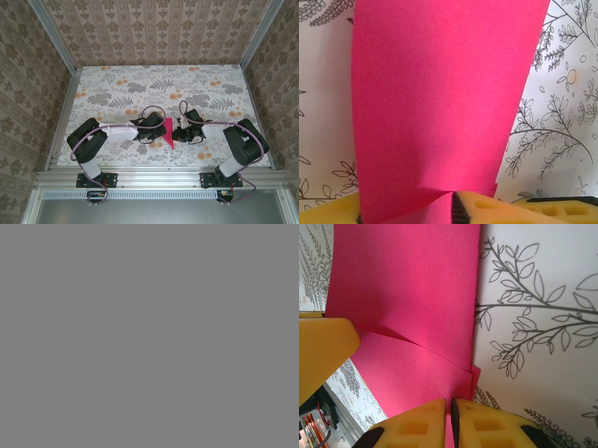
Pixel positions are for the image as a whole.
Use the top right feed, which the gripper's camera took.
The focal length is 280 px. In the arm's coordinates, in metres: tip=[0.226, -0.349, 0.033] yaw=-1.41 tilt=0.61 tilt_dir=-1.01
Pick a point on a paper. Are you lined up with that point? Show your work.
Paper: pixel (442, 59)
Where the gripper would land, going straight down: (405, 195)
Gap right in the picture ≈ 0.019 m
Gap up in the picture ≈ 0.047 m
Picture right, in the arm's axes = (cos(yaw), sin(yaw)) = (cos(-1.41), sin(-1.41)) = (0.160, -0.987)
Picture up, in the arm's axes = (-sin(yaw), cos(yaw)) = (0.987, 0.160)
Move = gap right × picture right + gap up × picture up = 0.019 × (0.160, -0.987) + 0.047 × (0.987, 0.160) = (0.049, -0.011) m
New position = tip + move = (0.226, -0.349) + (0.049, -0.011) = (0.275, -0.360) m
Length of the move = √(0.049² + (-0.011)²) = 0.050 m
Lined up (within 0.02 m)? 0.050 ≥ 0.02, so no
